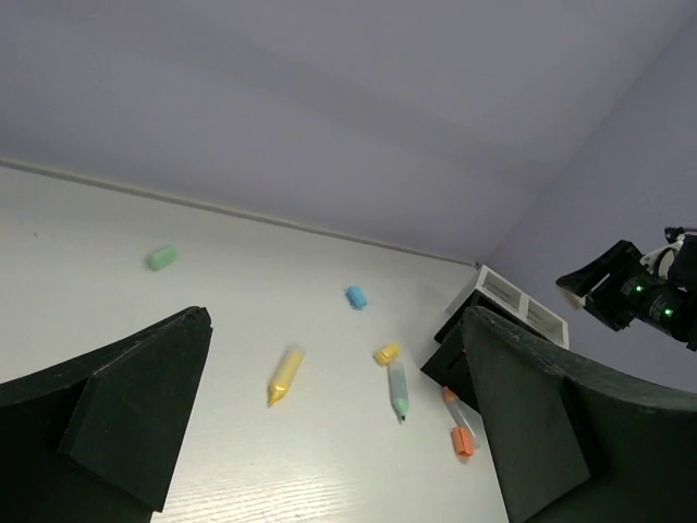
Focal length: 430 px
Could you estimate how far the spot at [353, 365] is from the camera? 0.631 m
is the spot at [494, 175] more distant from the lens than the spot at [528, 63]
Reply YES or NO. YES
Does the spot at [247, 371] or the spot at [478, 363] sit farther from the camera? the spot at [247, 371]
